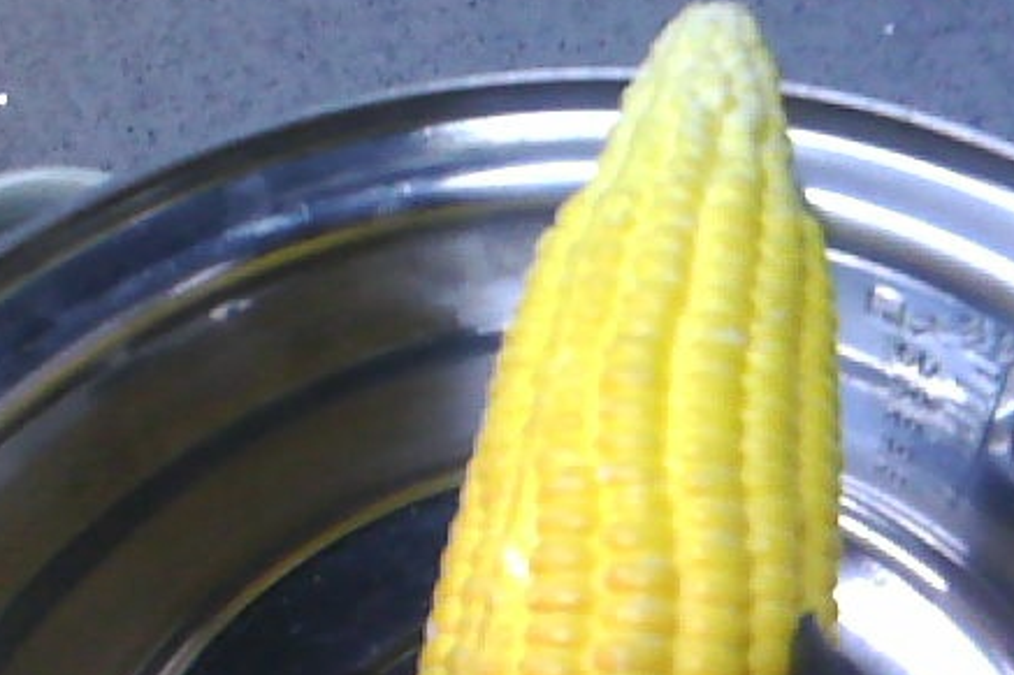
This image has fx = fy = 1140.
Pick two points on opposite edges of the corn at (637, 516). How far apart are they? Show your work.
Real size ≈ 3.9 cm
Edges: (462, 499), (836, 537)
Size in pixels = √((836 - 462)² + (537 - 499)²) = 376 px
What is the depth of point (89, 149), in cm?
38.1
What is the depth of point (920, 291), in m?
0.181
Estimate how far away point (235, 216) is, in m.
0.191
